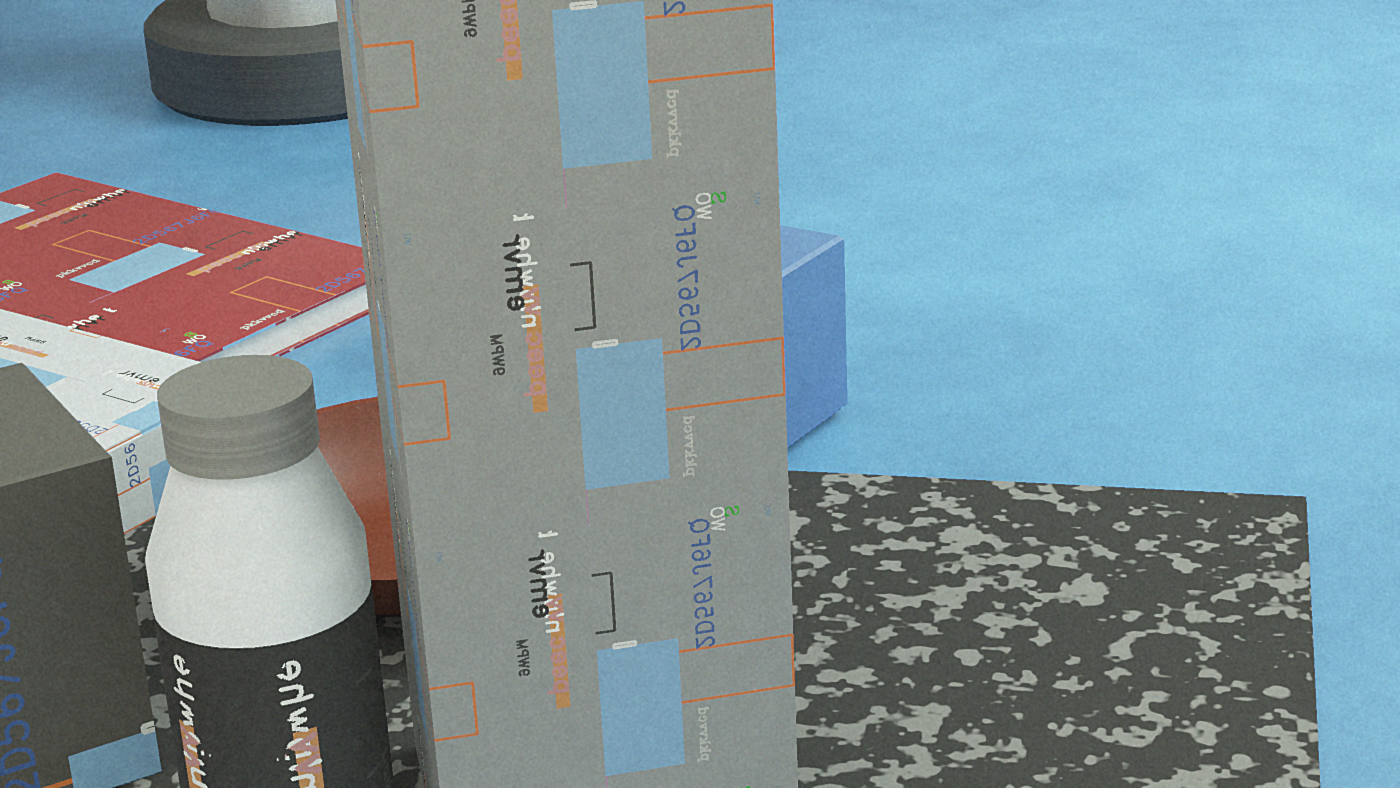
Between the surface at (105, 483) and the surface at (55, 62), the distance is sixty-three centimetres.
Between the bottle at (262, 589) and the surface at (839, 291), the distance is twenty-eight centimetres.
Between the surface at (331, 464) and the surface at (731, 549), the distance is twenty-two centimetres.
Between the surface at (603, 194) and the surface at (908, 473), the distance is twenty-six centimetres.
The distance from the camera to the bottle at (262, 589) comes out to forty-seven centimetres.
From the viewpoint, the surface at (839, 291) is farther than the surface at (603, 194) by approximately twenty-six centimetres.
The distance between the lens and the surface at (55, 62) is one hundred eleven centimetres.
